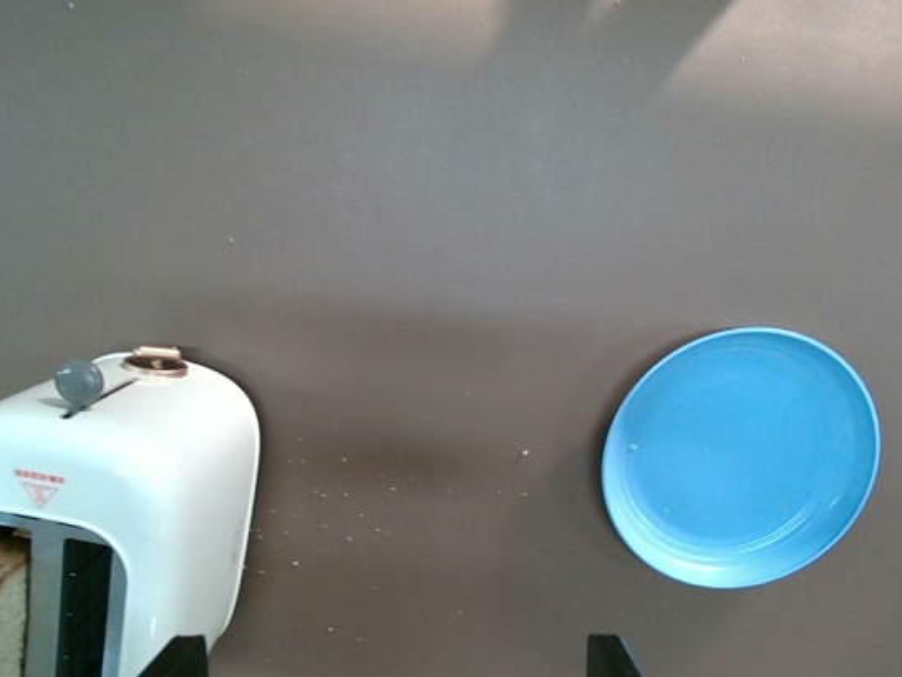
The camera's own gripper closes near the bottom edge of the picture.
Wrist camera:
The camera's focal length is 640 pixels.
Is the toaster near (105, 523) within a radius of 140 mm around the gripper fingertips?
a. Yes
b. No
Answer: b
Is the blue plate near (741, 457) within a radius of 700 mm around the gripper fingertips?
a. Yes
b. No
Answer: a
